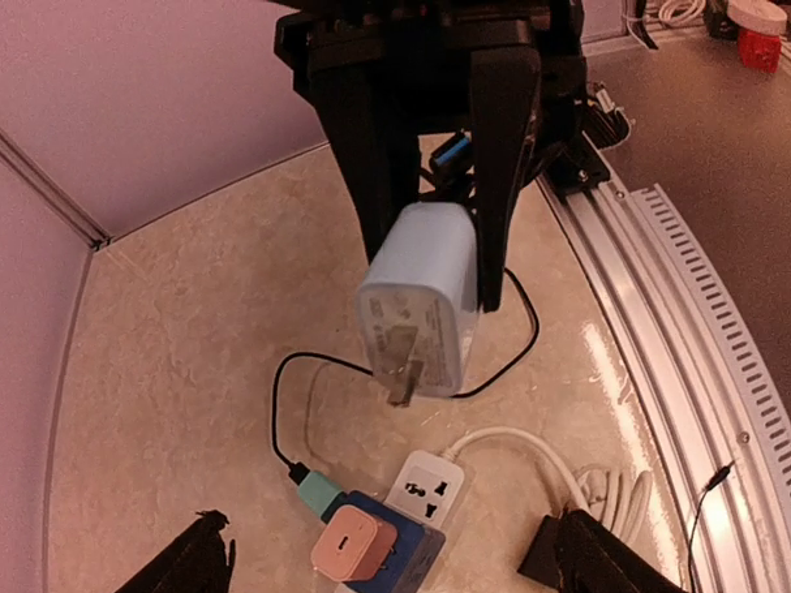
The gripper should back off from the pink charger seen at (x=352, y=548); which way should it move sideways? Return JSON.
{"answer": "right"}
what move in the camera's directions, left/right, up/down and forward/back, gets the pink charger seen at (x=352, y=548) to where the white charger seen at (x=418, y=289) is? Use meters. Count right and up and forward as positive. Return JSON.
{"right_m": 0.03, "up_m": 0.13, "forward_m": -0.12}
